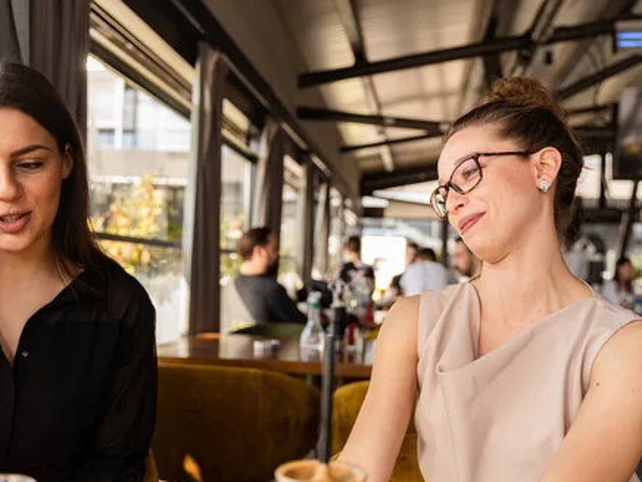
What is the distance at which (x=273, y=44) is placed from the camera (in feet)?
22.8

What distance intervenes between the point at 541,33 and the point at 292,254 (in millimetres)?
4836

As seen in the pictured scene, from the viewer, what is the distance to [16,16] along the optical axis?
2490 mm

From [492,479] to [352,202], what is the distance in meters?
15.3

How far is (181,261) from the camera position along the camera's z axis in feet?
17.5

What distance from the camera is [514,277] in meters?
1.48

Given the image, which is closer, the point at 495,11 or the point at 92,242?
the point at 92,242

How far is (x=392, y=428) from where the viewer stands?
1436 millimetres

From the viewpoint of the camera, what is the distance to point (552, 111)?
61.5 inches

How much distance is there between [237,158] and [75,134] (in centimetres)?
596

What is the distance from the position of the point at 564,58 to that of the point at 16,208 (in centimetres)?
1029

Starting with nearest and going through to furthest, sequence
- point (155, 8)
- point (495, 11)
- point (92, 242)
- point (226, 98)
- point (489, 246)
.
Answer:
point (489, 246), point (92, 242), point (155, 8), point (226, 98), point (495, 11)

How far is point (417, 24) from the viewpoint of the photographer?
7731mm

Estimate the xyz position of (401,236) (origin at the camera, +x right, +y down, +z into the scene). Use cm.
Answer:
(201, -11, 1903)

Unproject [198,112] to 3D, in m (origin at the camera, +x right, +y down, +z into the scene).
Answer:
(-0.80, -0.84, 4.98)

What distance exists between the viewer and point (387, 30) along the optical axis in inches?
302

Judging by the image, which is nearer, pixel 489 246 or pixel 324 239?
pixel 489 246

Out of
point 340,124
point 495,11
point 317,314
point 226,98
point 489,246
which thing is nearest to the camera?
point 489,246

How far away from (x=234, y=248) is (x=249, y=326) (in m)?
2.67

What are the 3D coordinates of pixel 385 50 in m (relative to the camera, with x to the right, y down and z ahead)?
(0.70, -2.07, 8.33)

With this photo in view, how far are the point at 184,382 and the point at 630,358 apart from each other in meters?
1.65

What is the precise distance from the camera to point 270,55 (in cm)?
690
